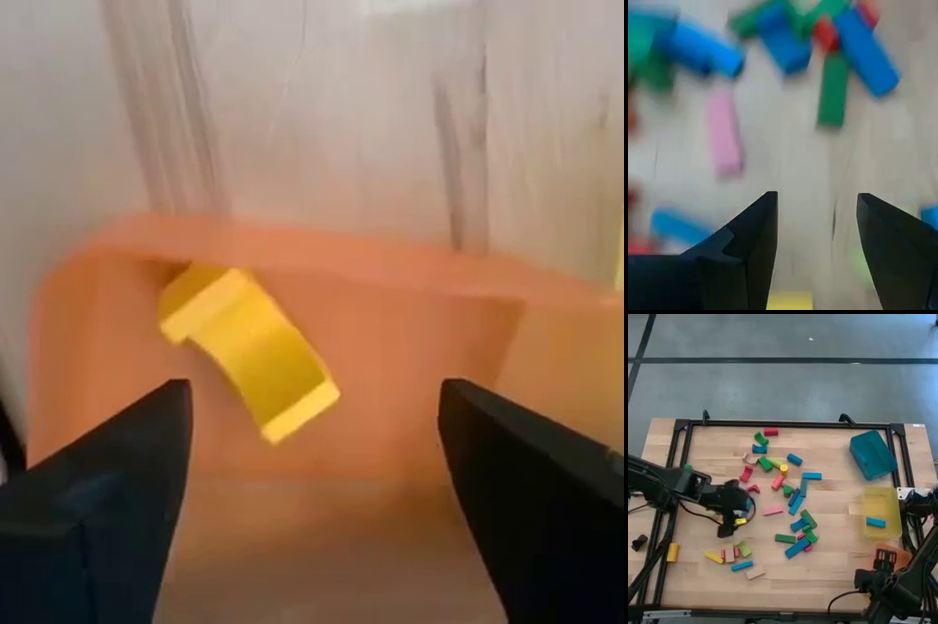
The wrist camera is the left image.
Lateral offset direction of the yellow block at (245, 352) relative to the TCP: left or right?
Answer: Should be left.
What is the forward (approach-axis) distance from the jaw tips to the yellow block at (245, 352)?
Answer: The yellow block at (245, 352): 0.076 metres.
